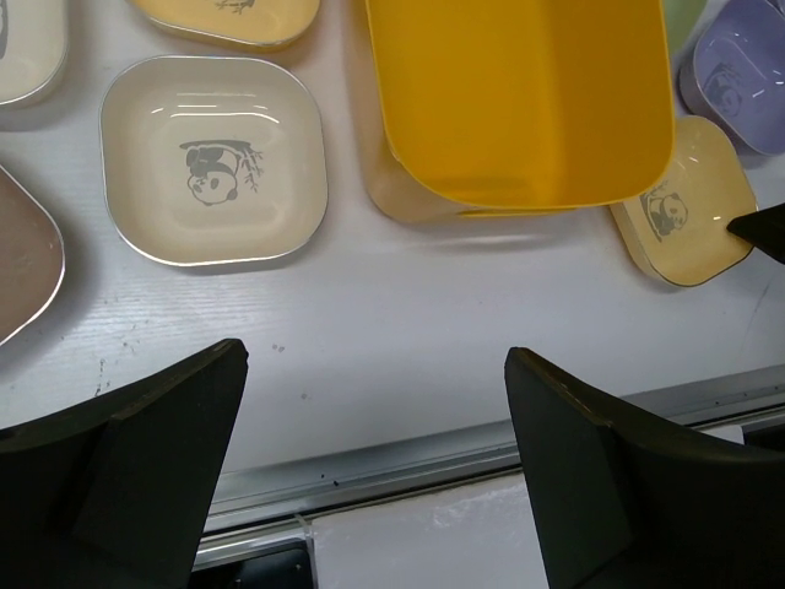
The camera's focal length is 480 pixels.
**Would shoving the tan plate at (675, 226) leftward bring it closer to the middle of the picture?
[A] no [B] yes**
[B]

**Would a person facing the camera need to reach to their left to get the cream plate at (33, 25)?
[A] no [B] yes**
[A]

